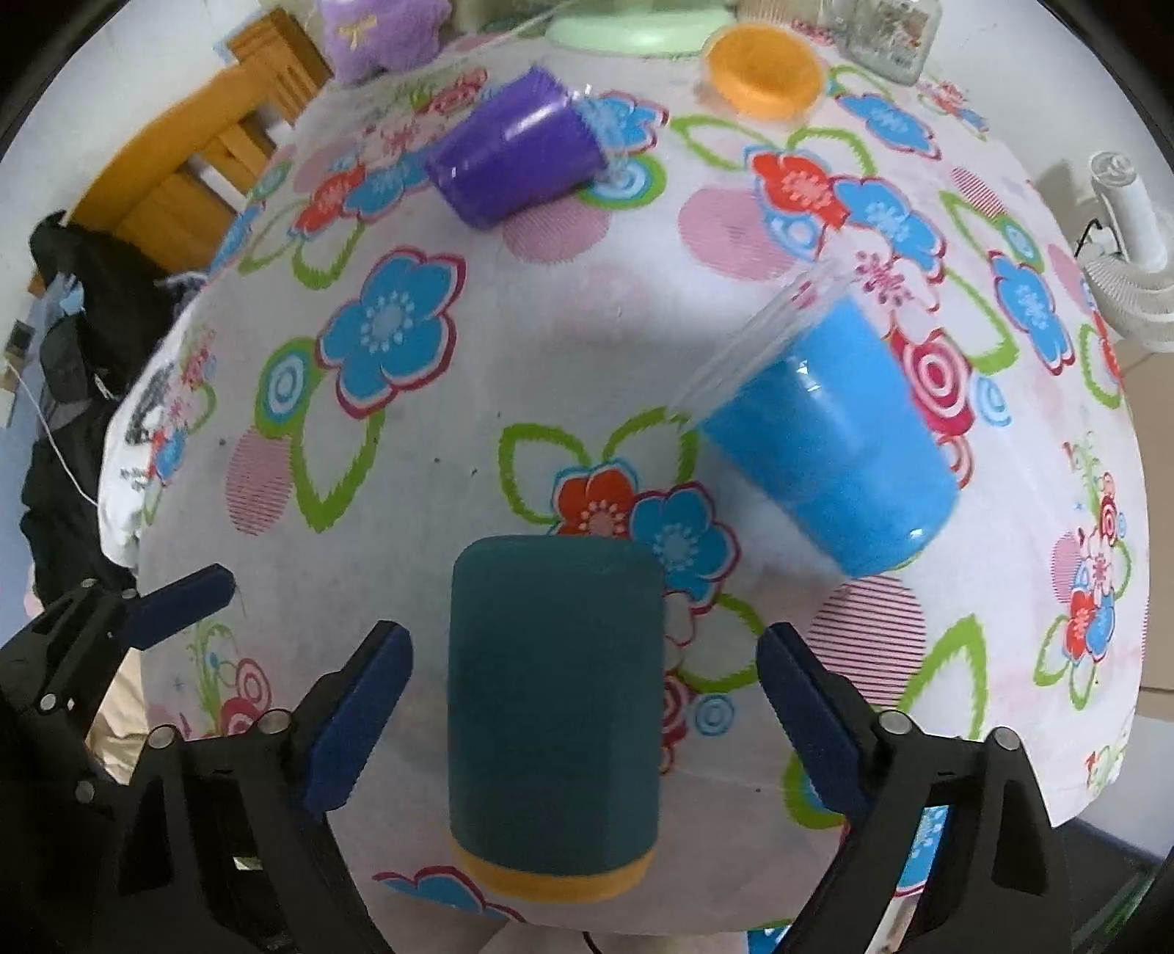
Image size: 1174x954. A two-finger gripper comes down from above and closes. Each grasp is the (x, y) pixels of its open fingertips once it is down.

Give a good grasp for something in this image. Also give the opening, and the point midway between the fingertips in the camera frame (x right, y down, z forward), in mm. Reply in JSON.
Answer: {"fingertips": [[760, 335], [905, 578]], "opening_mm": 90, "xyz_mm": [78, -15, 122]}

